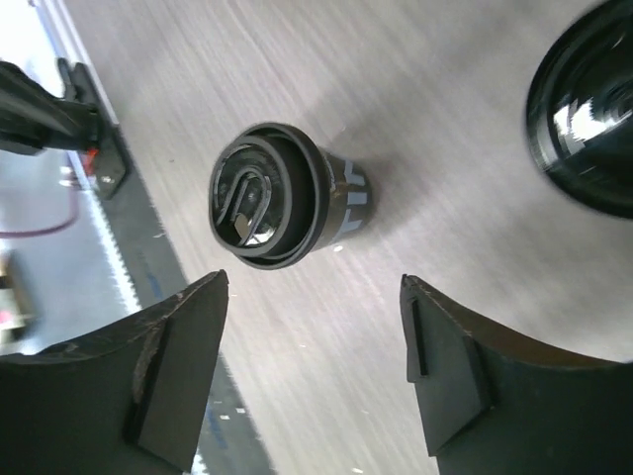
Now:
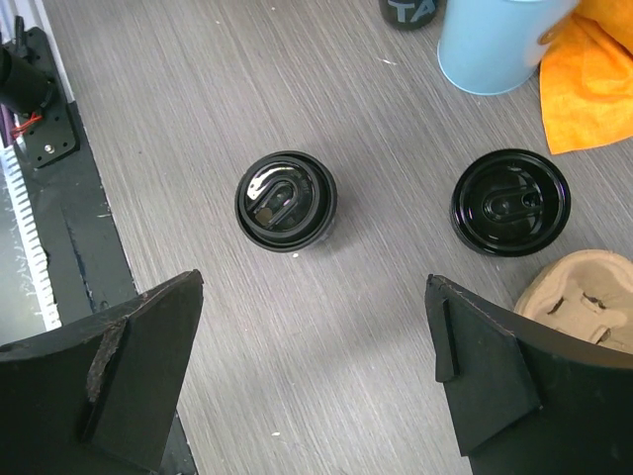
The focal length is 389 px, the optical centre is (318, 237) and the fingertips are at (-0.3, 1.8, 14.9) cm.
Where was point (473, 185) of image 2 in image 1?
[573, 85]
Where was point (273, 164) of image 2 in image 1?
[234, 152]
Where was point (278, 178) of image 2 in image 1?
[243, 170]
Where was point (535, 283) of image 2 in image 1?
out of view
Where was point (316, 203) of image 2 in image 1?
[289, 196]
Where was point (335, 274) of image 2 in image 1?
[391, 267]
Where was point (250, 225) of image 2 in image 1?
[224, 243]
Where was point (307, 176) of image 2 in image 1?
[272, 160]
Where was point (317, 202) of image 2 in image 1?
[290, 194]
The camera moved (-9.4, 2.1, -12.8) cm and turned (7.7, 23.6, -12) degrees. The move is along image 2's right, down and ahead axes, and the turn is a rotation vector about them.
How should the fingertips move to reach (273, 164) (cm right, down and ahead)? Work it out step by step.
Same point in image 1: (234, 152)
Lens distortion: small
Without the rotation = (234, 152) rotated by (-7.7, -23.6, 12) degrees = (63, 158)
Disparity in x = 63 − 273 = -210 px
Pixels from centre = 63 − 318 = -255 px
Depth = (focal length × move right − pixels from centre × move ahead) ÷ disparity = (389 × (-9.4) − (-255) × (-12.8)) ÷ (-210) = (-3656.6 − 3264) ÷ (-210) = -6920.6 ÷ (-210) = 33.0 cm
Right of the camera = (x − centre x) × depth ÷ focal length = (273 − 318) × 33.0 ÷ 389 = -3.8 cm
Down from the camera = (y − centre y) × depth ÷ focal length = (164 − 237) × 33.0 ÷ 389 = -6.2 cm
Offset = (right, down, depth) − fingertips = (-3.8, -6.2, 33.0) − (-0.3, 1.8, 14.9) = (-3.5, -8.0, 18.1) cm
Between the fingers? no
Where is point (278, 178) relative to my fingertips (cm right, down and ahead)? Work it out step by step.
Same point in image 1: (243, 170)
Lens distortion: small
Without the rotation = (243, 170) rotated by (-7.7, -23.6, 12) degrees = (69, 181)
Disparity in x = 69 − 278 = -209 px
Pixels from centre = 69 − 318 = -249 px
Depth = (focal length × move right − pixels from centre × move ahead) ÷ disparity = (389 × (-9.4) − (-249) × (-12.8)) ÷ (-209) = (-3656.6 − 3187.2) ÷ (-209) = -6843.8 ÷ (-209) = 32.7 cm
Right of the camera = (x − centre x) × depth ÷ focal length = (278 − 318) × 32.7 ÷ 389 = -3.4 cm
Down from the camera = (y − centre y) × depth ÷ focal length = (178 − 237) × 32.7 ÷ 389 = -5.0 cm
Offset = (right, down, depth) − fingertips = (-3.4, -5.0, 32.7) − (-0.3, 1.8, 14.9) = (-3.1, -6.8, 17.8) cm
Between the fingers? no
